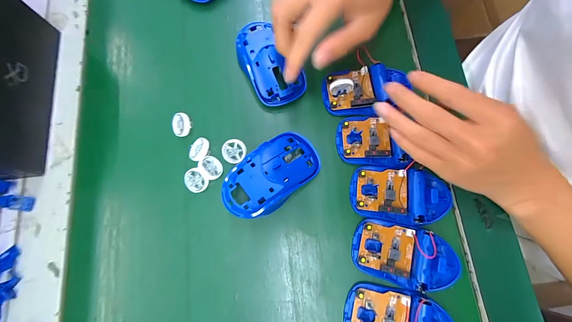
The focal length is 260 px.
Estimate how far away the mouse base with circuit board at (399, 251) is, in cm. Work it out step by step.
Edges: (352, 243), (461, 269)
Actual size ≈ 10.6 cm
Size in the image = sqrt((461 - 352)^2 + (269 - 243)^2) = 112 px
Depth = focal length * actual size / size in the image = 260 * 10.6 / 112 = 24.6 cm
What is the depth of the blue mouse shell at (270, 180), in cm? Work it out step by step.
Edges: (228, 210), (309, 141)
Actual size ≈ 10.8 cm
Size in the image = sqrt((309 - 228)^2 + (210 - 141)^2) = 106 px
Depth = focal length * actual size / size in the image = 260 * 10.8 / 106 = 26.5 cm
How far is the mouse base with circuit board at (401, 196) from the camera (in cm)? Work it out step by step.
Edges: (350, 195), (453, 199)
Actual size ≈ 10.4 cm
Size in the image = sqrt((453 - 350)^2 + (199 - 195)^2) = 103 px
Depth = focal length * actual size / size in the image = 260 * 10.4 / 103 = 26.3 cm
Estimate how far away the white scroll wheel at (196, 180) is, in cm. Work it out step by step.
Edges: (196, 167), (196, 193)
Actual size ≈ 2.7 cm
Size in the image = 193 - 167 = 26 px
Depth = focal length * actual size / size in the image = 260 * 2.7 / 26 = 27.0 cm
